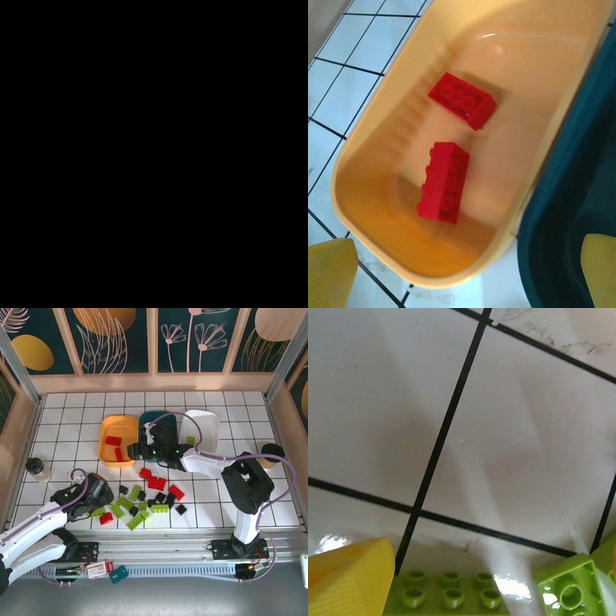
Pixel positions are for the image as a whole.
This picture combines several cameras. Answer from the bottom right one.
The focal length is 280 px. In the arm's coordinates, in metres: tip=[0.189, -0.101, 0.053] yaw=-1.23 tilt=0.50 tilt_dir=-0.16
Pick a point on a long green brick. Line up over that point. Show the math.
Long green brick: at (447, 593)
Where the gripper would land: (478, 515)
Error right in the image ~ -0.017 m
Error up in the image ~ -0.028 m
Image right, in the arm's axes = (cos(yaw), sin(yaw)) = (cos(-1.23), sin(-1.23)) = (0.334, -0.942)
Image up, in the arm's axes = (-sin(yaw), cos(yaw)) = (0.942, 0.334)
Move = error right * image right + error up * image up = -0.017 * (0.334, -0.942) + (-0.028) * (0.942, 0.334) = (-0.032, 0.007) m
Target = tip + move = (0.189, -0.101) + (-0.032, 0.007) = (0.157, -0.094) m
Distance to move = sqrt((-0.032)**2 + 0.007**2) = 0.033 m
Lined up already (within 0.02 m)? 0.033 >= 0.02, so no
